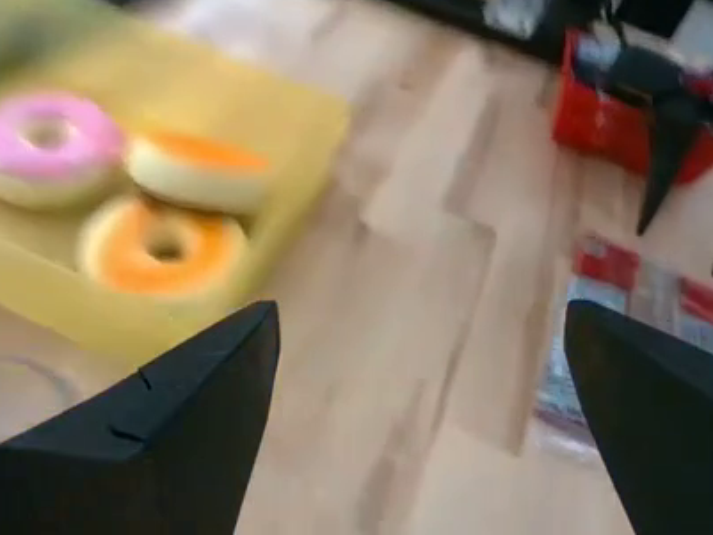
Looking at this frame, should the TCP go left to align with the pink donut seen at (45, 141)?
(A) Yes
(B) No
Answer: A
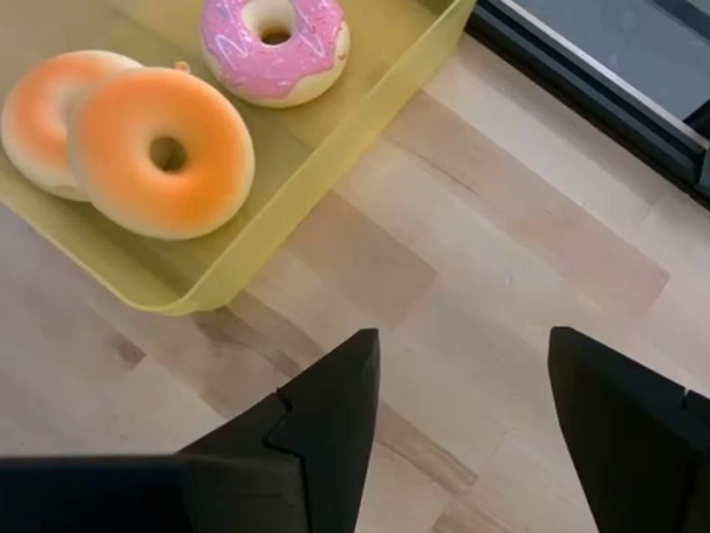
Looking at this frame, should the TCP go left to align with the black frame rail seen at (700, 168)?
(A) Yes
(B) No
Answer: B
